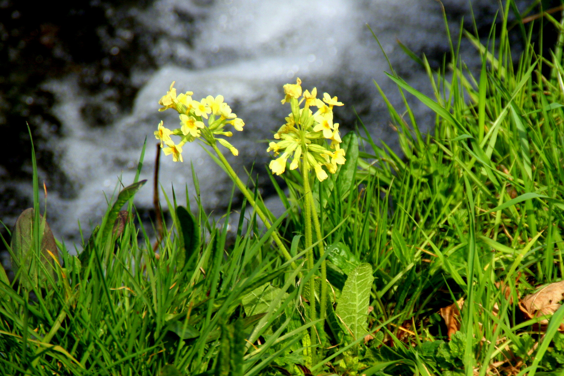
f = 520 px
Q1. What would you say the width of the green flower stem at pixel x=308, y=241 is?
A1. roughly 3 mm

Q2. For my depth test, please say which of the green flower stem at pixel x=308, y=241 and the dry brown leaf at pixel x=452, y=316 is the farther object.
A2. the dry brown leaf

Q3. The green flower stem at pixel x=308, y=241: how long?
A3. roughly 138 mm

